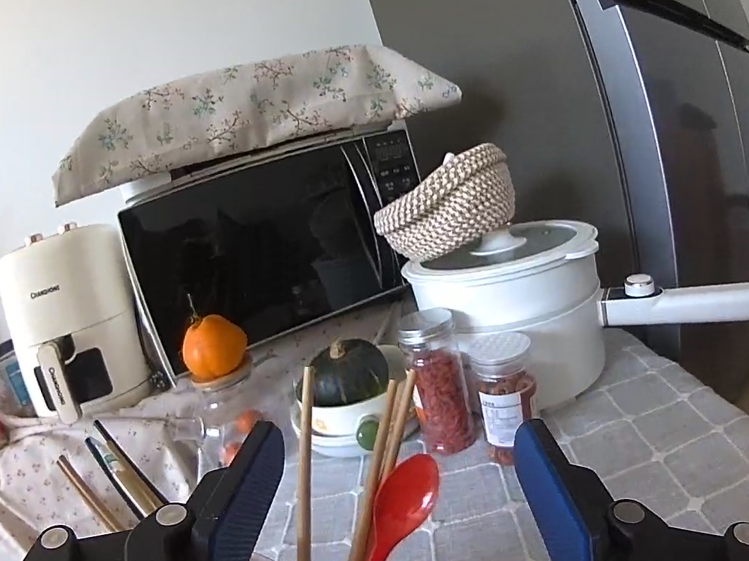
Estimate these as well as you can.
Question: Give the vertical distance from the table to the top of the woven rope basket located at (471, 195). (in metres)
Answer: 0.277 metres.

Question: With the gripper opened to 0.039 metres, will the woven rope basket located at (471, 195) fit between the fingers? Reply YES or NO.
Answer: NO.

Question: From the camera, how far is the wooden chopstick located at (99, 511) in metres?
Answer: 0.165 metres.

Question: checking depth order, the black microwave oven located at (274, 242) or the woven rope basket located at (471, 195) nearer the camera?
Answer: The woven rope basket.

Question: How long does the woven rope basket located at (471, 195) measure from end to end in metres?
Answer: 0.162 metres.

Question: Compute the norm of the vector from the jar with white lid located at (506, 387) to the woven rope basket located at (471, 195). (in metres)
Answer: 0.197 metres.

